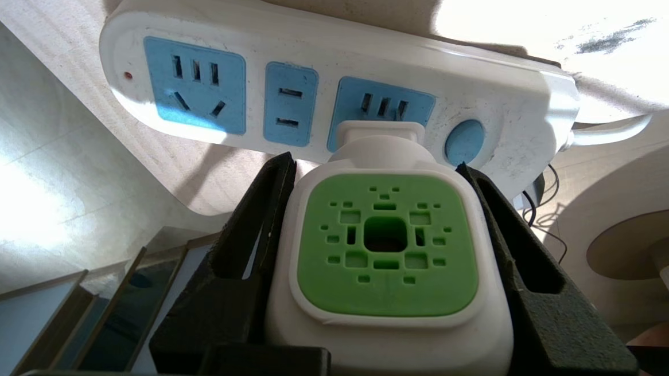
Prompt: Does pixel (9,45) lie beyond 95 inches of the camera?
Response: No

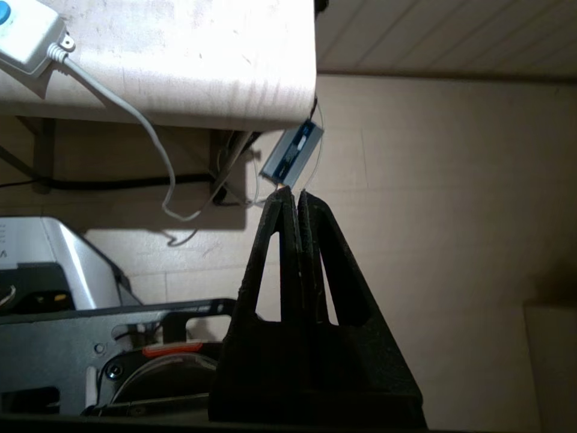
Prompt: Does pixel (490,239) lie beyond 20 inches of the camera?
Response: Yes

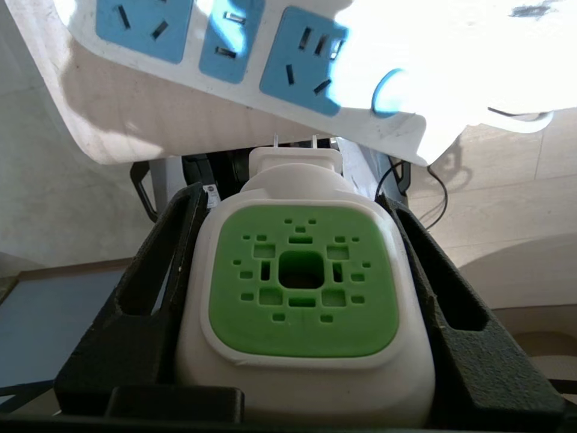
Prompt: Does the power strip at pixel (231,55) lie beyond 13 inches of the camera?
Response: No

